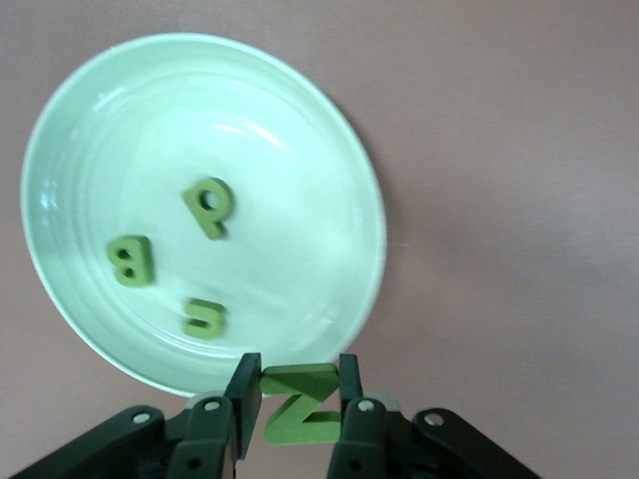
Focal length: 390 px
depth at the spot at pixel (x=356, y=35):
19.6 cm
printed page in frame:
NO
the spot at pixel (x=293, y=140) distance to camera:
20.7 cm
